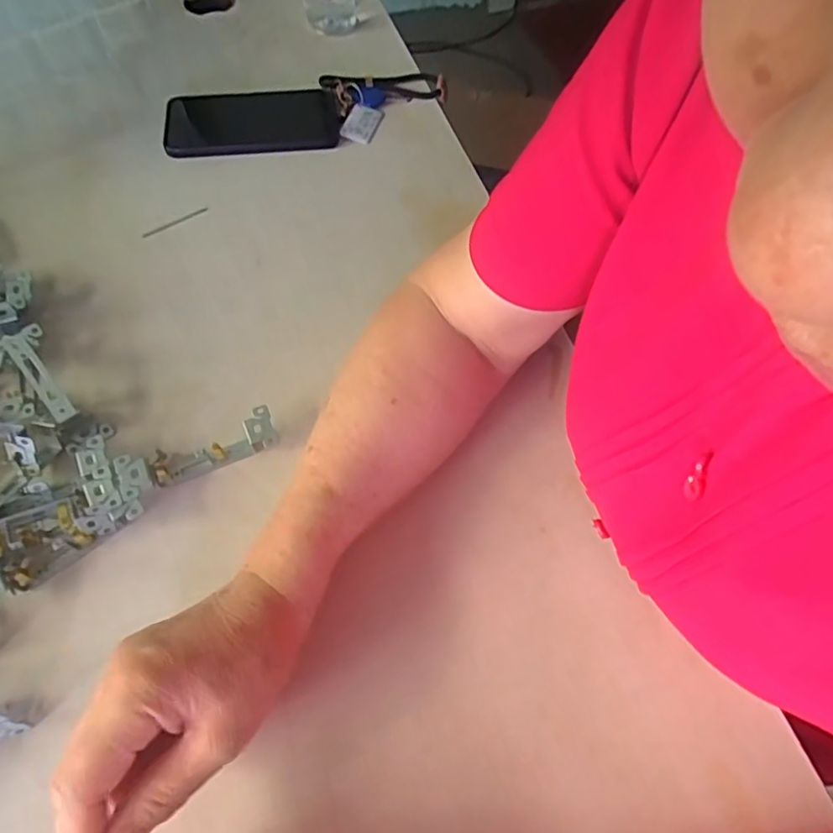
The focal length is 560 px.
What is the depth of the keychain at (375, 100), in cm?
57.6
